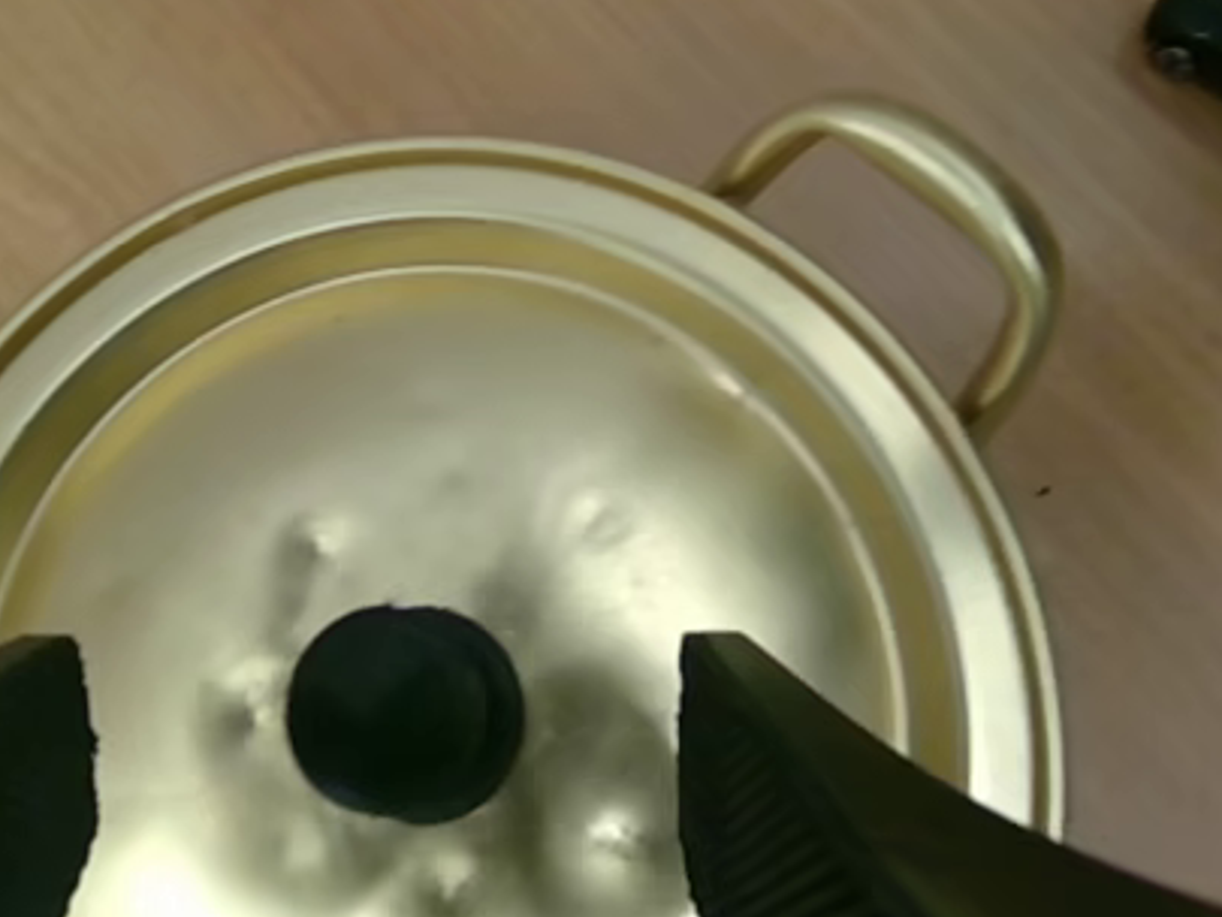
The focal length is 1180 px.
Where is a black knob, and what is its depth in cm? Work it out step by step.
Position in the image: (402, 710)
Opposite edges: (285, 716), (526, 716)
Span in the image = 526 - 285 = 241 px
Real span ≈ 3.1 cm
Depth = focal length · real span / span in the image = 1180 · 3.1 / 241 = 15.2 cm
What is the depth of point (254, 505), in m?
0.178
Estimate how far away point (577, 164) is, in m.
0.185
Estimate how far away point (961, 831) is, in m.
0.078
